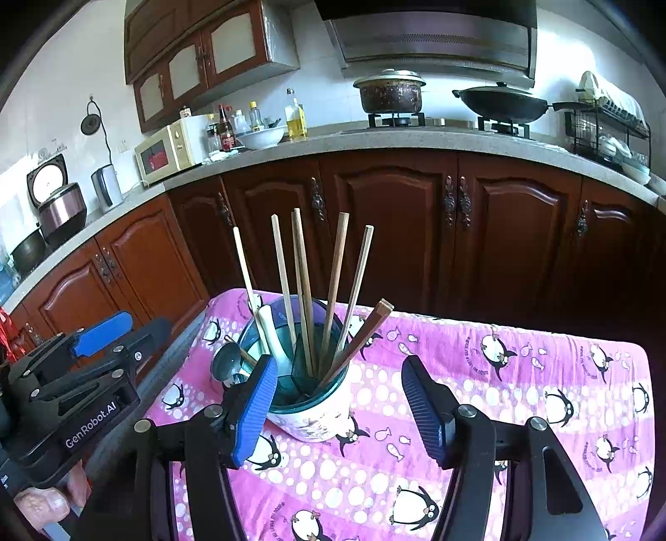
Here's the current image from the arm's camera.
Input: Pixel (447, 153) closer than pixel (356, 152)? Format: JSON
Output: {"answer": true}
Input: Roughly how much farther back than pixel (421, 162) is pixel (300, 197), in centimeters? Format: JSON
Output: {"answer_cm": 19.1}
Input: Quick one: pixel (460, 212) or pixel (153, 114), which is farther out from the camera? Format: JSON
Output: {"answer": "pixel (153, 114)"}
